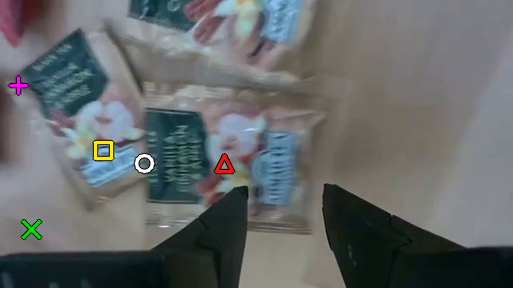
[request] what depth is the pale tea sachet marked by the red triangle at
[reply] The range from the camera to the pale tea sachet marked by the red triangle is 122 millimeters.
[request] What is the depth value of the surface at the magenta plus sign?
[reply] In camera coordinates, the surface at the magenta plus sign has a depth of 129 millimeters.
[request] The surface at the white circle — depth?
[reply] Measured from the camera, the surface at the white circle is 130 millimeters away.
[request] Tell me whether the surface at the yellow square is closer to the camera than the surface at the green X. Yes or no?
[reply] Yes.
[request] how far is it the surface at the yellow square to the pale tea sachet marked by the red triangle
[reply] The segment joining the surface at the yellow square and the pale tea sachet marked by the red triangle has a length of 65 millimeters.
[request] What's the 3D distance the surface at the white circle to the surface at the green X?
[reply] The direct distance between the surface at the white circle and the surface at the green X works out to 110 millimeters.
